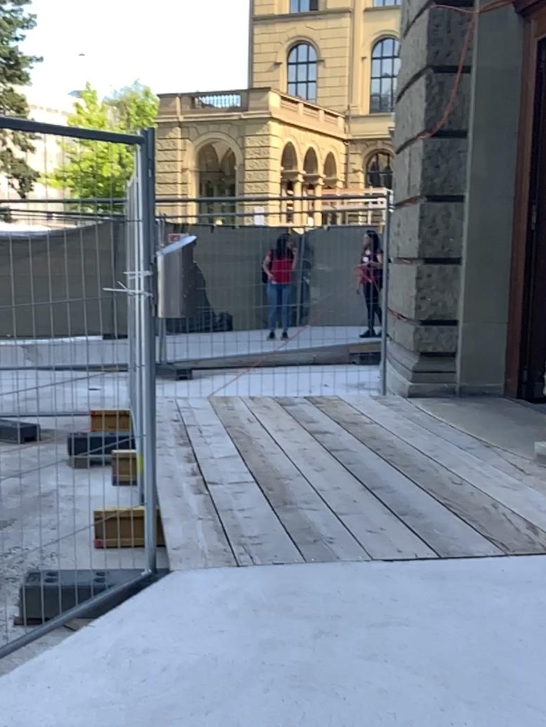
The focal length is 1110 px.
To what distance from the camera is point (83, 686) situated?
343 centimetres

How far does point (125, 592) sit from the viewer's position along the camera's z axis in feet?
15.1

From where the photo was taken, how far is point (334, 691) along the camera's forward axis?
133 inches

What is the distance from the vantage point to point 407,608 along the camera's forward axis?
13.4 ft

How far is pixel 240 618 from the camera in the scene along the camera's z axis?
3996mm

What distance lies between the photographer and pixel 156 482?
4613mm

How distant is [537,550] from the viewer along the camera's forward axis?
4841 mm
